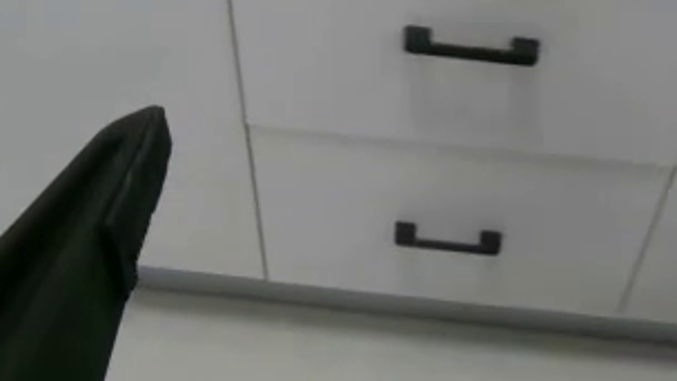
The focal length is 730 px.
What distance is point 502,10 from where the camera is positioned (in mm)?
522

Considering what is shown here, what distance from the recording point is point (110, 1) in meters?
0.582

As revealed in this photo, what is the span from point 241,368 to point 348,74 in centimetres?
38.1

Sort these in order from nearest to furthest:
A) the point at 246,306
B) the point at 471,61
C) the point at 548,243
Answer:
1. the point at 471,61
2. the point at 548,243
3. the point at 246,306

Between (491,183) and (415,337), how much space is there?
0.263 m

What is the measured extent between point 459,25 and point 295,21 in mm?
125

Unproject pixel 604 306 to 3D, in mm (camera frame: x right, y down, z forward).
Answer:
(270, 117, 720)

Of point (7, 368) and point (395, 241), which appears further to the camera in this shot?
point (395, 241)

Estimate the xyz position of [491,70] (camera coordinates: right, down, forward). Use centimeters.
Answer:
(12.0, -9.3, 55.7)

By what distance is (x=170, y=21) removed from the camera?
0.583 metres

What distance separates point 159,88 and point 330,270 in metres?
0.250

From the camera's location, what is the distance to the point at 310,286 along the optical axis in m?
0.824

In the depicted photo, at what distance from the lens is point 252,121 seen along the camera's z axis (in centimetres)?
63.5

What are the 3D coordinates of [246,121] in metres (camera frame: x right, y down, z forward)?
(-0.077, -0.059, 0.637)

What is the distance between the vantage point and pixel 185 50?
0.598 m

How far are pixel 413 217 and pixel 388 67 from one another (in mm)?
165

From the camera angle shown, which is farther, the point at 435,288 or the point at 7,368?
the point at 435,288

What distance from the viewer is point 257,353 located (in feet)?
2.697

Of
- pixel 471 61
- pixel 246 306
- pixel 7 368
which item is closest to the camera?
pixel 7 368

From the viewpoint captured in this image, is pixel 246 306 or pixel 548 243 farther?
pixel 246 306

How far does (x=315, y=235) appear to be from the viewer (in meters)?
0.716

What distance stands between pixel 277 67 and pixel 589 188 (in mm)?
284

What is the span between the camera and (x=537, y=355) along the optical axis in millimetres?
809
